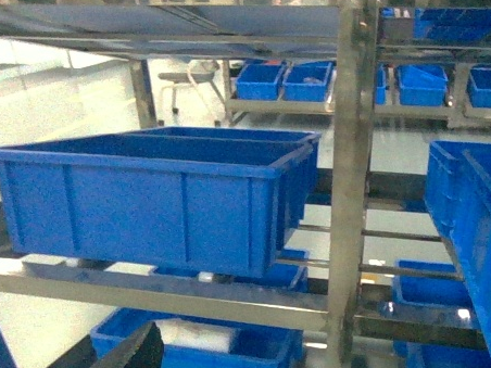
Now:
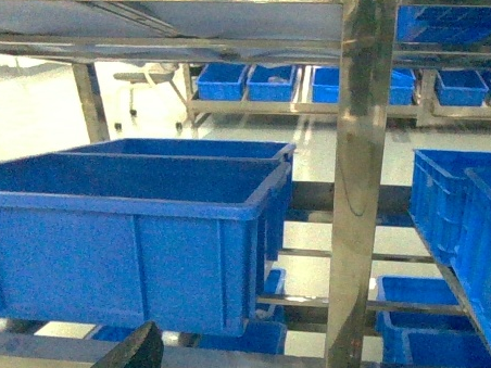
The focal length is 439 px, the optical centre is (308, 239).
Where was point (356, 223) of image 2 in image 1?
[351, 173]
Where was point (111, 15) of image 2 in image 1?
[171, 16]
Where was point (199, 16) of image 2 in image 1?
[237, 16]
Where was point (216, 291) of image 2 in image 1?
[244, 237]
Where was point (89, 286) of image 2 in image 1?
[144, 231]
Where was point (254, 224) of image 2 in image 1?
[276, 183]
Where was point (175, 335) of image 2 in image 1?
[209, 276]
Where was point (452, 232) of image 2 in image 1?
[452, 208]
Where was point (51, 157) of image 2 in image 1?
[112, 137]
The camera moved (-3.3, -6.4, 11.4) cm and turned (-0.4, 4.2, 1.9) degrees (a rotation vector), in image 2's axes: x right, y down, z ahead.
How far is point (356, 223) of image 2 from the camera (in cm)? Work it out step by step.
In image 1: (351, 173)
Lens distortion: small
Without the rotation = (351, 173) rotated by (0.4, -4.2, -1.9) degrees = (316, 169)
Disparity in y = 169 - 223 = -54 px
Pixels from centre = 169 - 239 = -70 px
Depth = (focal length * move down - pixels from centre * move ahead) / disparity = (439 * (-6.4) - (-70) * 11.4) / (-54) = (-2809.6 - (-798)) / (-54) = -2011.6 / (-54) = 37.3 cm
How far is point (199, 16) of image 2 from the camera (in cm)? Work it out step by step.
In image 1: (237, 16)
Lens distortion: small
Without the rotation = (237, 16) rotated by (0.4, -4.2, -1.9) degrees = (196, 12)
Disparity in y = 12 - 16 = -4 px, too small to triangulate
Depth by eye ≈ 42.4 cm
